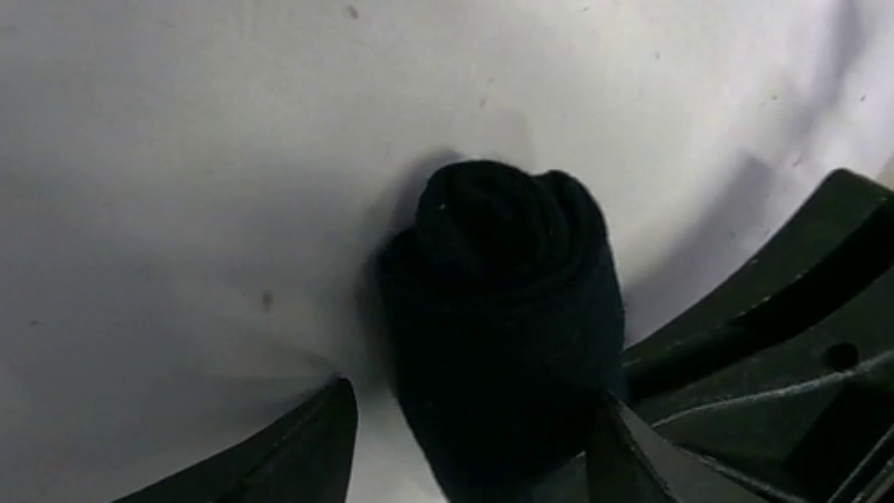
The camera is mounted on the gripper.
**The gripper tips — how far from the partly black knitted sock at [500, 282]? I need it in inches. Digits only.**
1.2

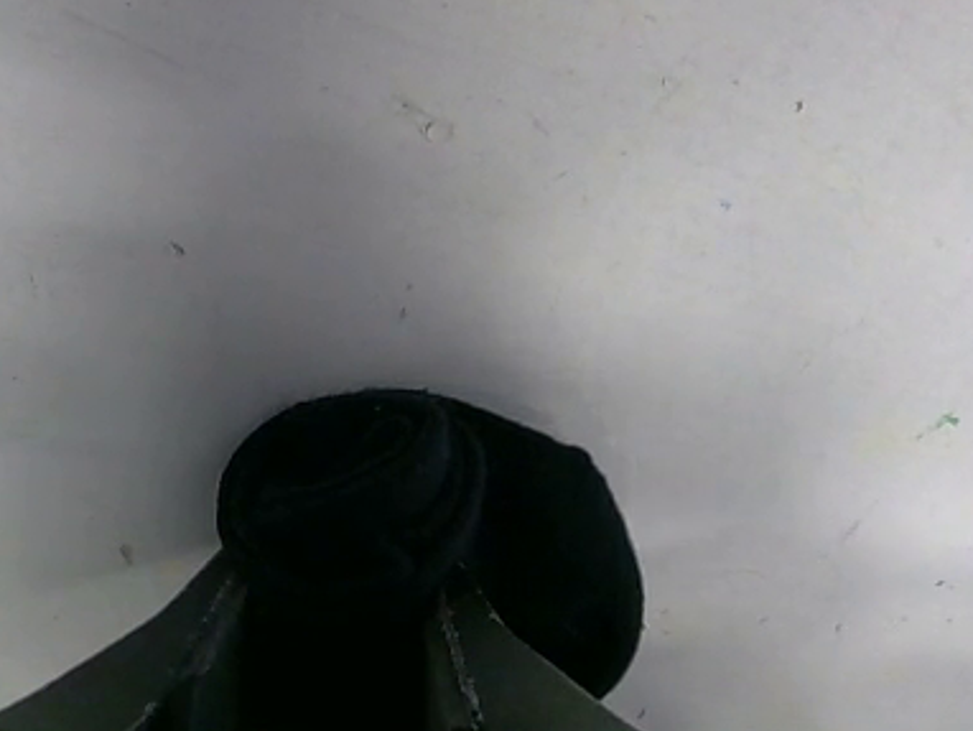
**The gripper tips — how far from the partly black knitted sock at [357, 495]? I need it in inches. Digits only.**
0.7

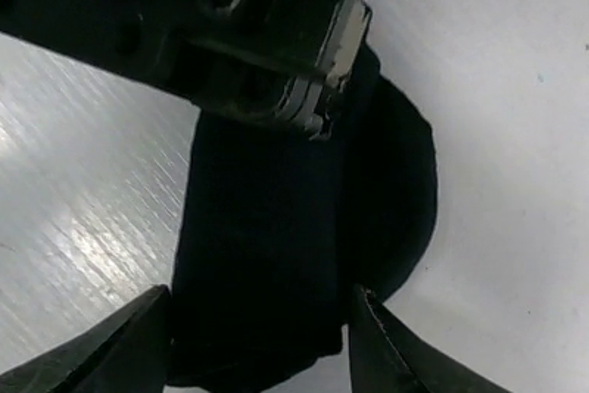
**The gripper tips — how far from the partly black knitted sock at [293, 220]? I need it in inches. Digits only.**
0.9

